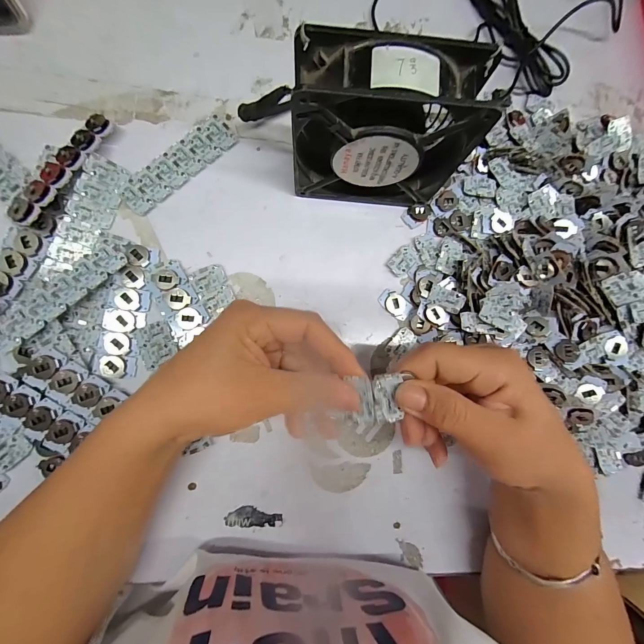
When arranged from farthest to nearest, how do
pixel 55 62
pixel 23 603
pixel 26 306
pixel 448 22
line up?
pixel 448 22 → pixel 55 62 → pixel 26 306 → pixel 23 603

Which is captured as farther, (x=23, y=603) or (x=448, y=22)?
(x=448, y=22)

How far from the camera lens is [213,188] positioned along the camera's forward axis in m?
0.277

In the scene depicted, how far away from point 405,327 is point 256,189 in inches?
7.18

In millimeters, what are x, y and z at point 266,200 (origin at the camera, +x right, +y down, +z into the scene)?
(-50, -110, 285)

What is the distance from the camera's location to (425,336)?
0.916 ft

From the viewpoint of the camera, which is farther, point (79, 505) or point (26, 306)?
point (26, 306)

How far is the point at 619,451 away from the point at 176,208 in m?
0.444

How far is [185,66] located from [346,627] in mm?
429

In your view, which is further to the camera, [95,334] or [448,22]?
[448,22]

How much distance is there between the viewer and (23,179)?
24.9cm

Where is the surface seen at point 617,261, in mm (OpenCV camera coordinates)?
(255, -53, 272)

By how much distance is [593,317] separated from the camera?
0.894 ft

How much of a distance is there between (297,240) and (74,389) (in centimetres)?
21.0

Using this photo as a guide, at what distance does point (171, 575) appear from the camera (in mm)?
248

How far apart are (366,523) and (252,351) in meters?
0.198

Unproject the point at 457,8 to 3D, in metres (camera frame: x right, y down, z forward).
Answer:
(0.138, -0.318, 0.320)

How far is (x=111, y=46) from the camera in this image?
0.276m

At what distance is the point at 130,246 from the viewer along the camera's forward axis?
25.5 cm

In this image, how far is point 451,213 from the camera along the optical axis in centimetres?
29.4

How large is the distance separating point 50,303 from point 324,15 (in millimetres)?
355

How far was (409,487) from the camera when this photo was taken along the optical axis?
0.910ft

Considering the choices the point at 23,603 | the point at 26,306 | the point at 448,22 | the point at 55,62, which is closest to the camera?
the point at 23,603
